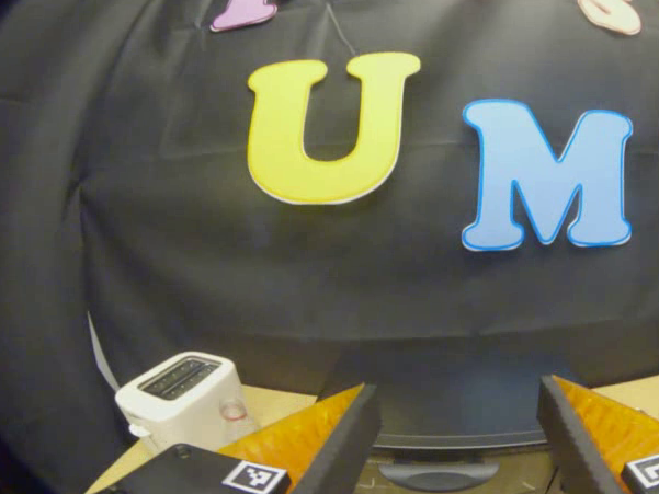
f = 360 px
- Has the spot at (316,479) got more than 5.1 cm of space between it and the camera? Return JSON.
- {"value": true}
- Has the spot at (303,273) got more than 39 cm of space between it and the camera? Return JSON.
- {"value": true}
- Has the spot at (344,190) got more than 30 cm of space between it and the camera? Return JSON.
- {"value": true}
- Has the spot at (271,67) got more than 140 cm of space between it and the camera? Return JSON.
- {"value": false}
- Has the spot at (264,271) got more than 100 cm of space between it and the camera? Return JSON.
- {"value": false}
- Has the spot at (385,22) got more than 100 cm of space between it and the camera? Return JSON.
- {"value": false}
